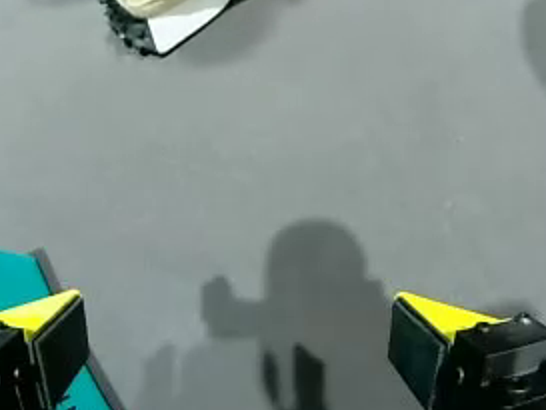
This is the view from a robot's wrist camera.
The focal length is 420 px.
**Question:** Depth of the point at (225,51) from the viewer (inches)? Just the number.
**Answer:** 13.4

**Question:** Depth of the point at (305,93) from the viewer (inches)? Just the number.
**Answer:** 13.1

**Question:** Depth of the point at (395,127) from the viewer (inches)? Just the number.
**Answer:** 12.9

**Question:** Depth of the point at (285,69) from the viewer (inches)? Just the number.
**Answer:** 13.3

**Question:** Depth of the point at (223,257) from the viewer (inches)? Just the number.
**Answer:** 12.2

**Question:** Depth of the point at (197,203) from the viewer (inches)? Just the number.
**Answer:** 12.5

**Question:** Straight-line distance, the point at (197,203) to the point at (305,93) (inches)? Just the number.
**Answer:** 4.8

